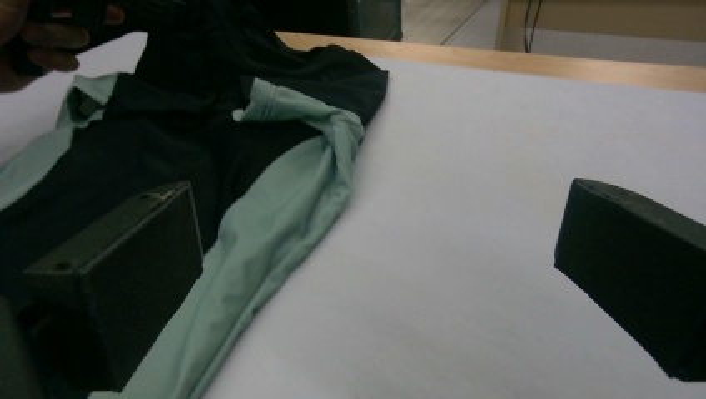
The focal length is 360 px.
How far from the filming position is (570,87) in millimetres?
331

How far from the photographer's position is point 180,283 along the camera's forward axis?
78 millimetres

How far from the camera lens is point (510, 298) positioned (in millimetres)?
186

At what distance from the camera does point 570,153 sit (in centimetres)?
26.3

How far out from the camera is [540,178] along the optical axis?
24.8cm

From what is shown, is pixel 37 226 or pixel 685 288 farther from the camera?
pixel 37 226

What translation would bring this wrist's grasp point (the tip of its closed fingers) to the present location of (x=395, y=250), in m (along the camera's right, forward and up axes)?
(0.017, 0.105, -0.024)

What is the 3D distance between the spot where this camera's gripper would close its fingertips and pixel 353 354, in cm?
9.2

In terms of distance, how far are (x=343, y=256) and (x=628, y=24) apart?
1456 millimetres

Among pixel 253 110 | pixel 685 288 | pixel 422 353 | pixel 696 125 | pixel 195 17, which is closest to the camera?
pixel 685 288

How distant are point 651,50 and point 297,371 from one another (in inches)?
85.45

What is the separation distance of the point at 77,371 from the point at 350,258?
165 mm

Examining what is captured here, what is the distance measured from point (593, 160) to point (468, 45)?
2.103 meters

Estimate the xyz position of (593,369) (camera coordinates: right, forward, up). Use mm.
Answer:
(105, 156, -74)

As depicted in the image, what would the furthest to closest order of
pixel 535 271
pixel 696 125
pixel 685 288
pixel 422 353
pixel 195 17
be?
pixel 195 17
pixel 696 125
pixel 535 271
pixel 422 353
pixel 685 288

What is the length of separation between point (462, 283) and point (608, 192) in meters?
0.125

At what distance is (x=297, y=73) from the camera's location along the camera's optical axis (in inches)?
15.19

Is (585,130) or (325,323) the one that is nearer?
(325,323)

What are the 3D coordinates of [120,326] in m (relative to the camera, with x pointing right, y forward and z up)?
(-0.039, 0.060, -0.021)

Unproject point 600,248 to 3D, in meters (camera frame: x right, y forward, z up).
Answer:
(0.054, 0.079, -0.011)

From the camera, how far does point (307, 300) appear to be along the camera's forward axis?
0.199 meters

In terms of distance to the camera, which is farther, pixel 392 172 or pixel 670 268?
pixel 392 172

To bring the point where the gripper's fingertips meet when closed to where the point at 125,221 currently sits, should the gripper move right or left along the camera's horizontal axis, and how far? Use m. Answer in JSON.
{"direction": "left", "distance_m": 0.051}

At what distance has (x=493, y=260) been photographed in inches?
8.03

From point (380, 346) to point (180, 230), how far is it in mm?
127

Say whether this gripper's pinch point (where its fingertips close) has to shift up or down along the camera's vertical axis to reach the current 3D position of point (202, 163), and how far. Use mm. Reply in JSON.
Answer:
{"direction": "up", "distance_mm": 34}

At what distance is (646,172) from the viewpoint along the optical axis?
0.240 m
